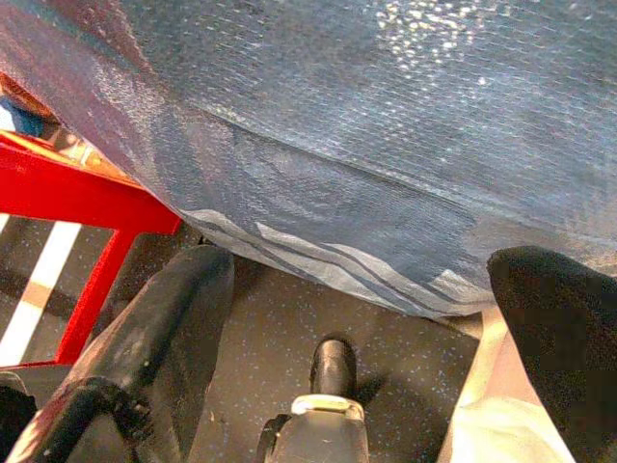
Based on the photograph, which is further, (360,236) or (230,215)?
(230,215)

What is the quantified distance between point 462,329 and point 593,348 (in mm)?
595

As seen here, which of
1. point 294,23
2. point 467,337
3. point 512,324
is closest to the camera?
point 512,324

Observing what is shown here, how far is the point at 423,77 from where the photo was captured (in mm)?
116

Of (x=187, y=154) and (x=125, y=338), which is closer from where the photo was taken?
(x=125, y=338)

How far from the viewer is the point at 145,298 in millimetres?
69

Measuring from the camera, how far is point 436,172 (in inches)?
5.83

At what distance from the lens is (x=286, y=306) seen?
0.64m

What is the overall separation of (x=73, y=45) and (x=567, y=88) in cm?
20.5

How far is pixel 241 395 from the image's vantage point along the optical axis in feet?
2.11

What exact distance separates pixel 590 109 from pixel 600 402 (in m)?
0.08

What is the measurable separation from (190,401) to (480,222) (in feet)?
0.46

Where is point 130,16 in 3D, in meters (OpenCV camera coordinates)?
(-0.064, -0.075, 0.138)

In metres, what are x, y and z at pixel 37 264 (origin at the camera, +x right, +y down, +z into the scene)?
(-0.486, 0.068, 0.693)

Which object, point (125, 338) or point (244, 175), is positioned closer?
point (125, 338)

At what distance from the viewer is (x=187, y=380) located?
0.07 m

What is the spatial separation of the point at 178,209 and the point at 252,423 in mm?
447

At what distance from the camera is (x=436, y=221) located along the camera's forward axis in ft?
0.59

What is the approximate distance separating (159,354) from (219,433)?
0.68m

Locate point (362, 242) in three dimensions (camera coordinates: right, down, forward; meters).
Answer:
(0.034, 0.010, 0.247)

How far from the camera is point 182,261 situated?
83 mm

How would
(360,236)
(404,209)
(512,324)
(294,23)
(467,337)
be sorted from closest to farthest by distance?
(512,324) → (294,23) → (404,209) → (360,236) → (467,337)

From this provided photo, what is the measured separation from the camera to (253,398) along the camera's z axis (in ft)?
2.10
